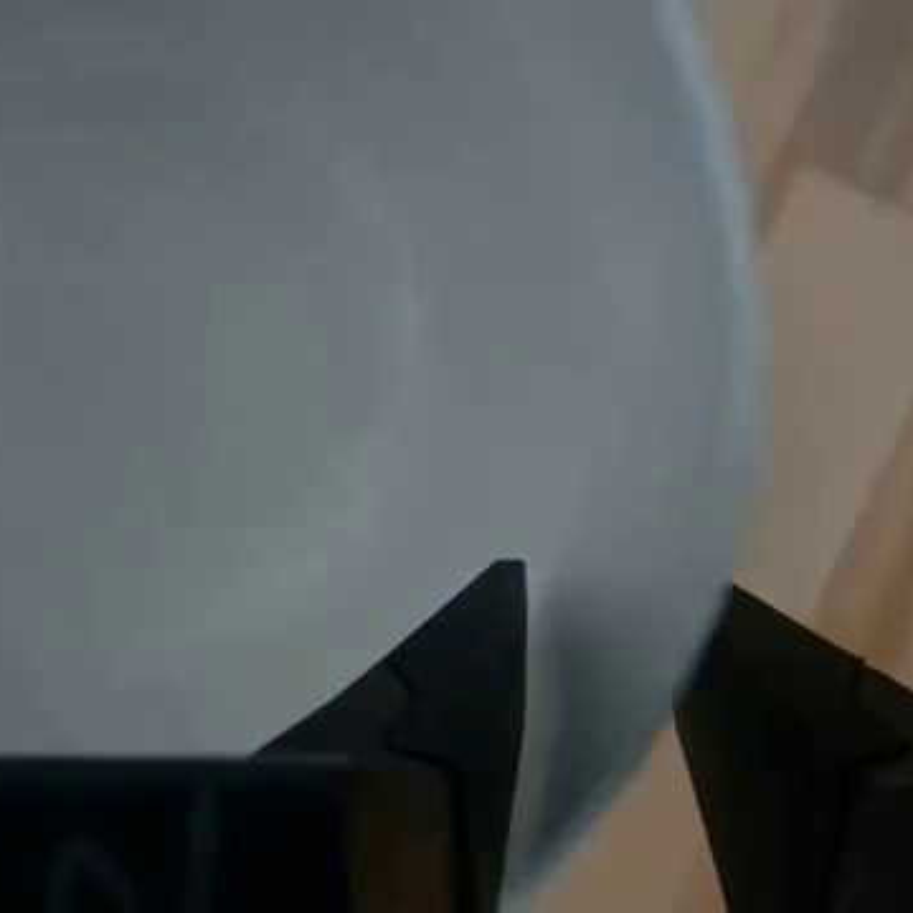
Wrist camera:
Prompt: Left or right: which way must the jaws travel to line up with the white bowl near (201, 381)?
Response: left

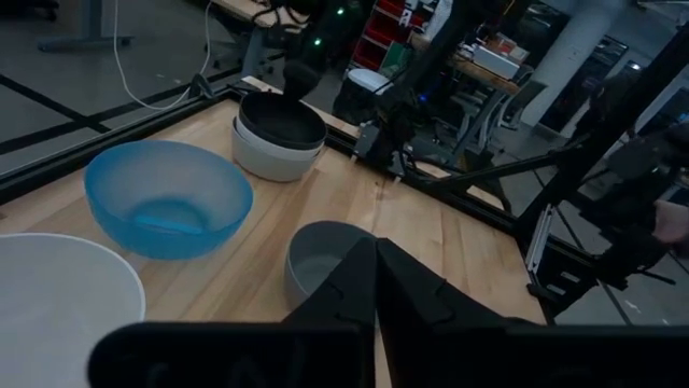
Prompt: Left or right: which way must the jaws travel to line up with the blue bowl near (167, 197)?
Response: left

